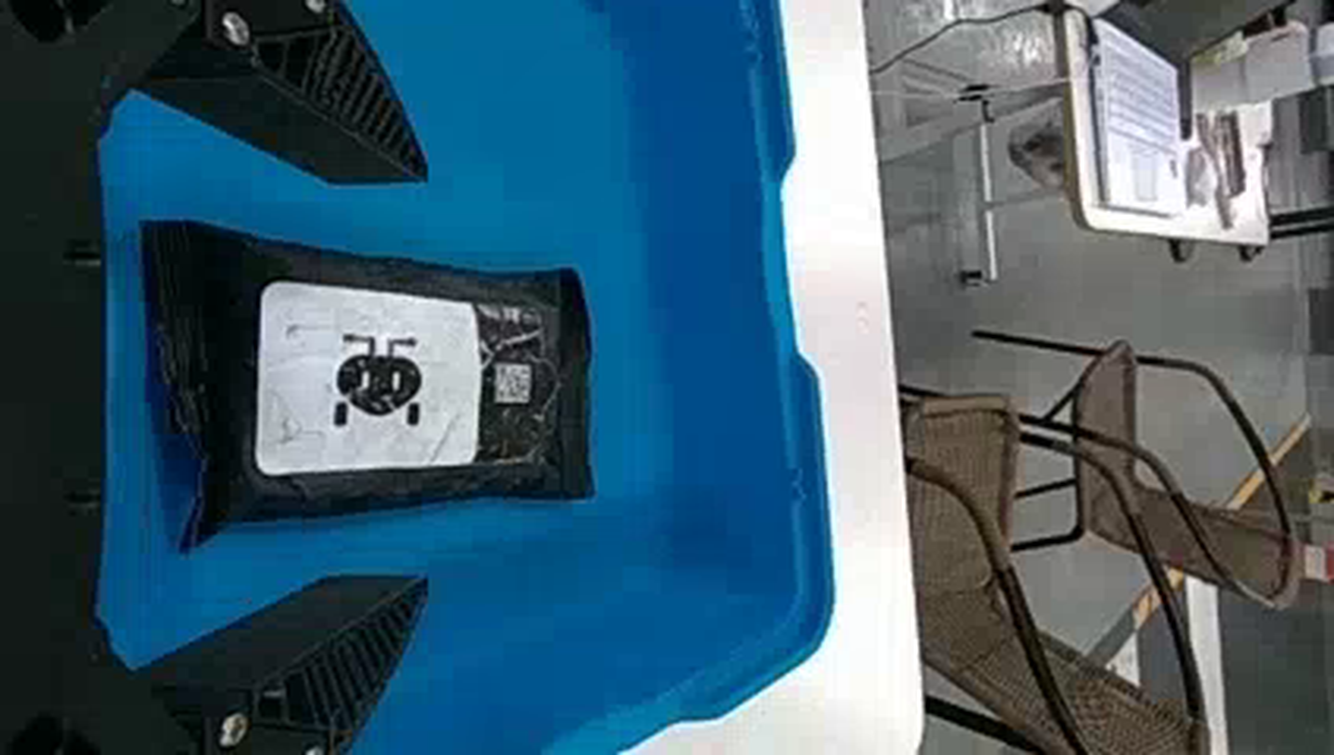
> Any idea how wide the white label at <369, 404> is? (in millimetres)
Around 65mm across.
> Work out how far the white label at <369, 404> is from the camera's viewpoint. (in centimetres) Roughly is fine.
21cm, roughly.
